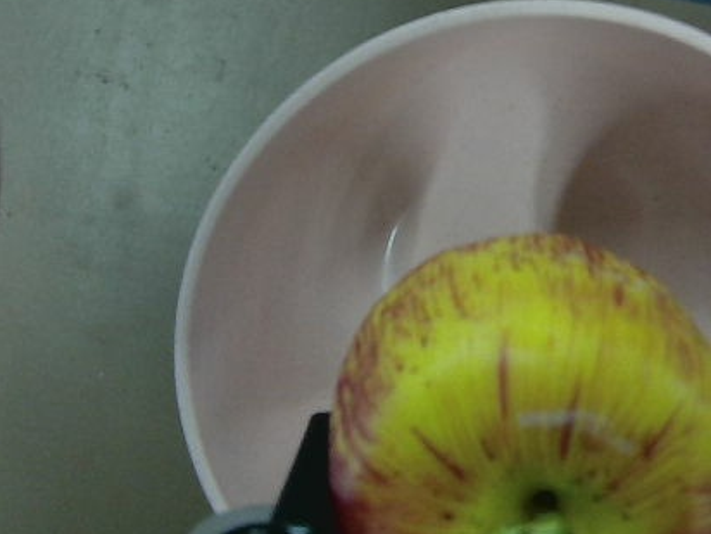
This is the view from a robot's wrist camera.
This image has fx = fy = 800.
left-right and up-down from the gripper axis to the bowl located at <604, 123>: right: 0.9 inches; up: 2.4 inches
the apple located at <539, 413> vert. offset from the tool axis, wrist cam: up: 0.9 inches
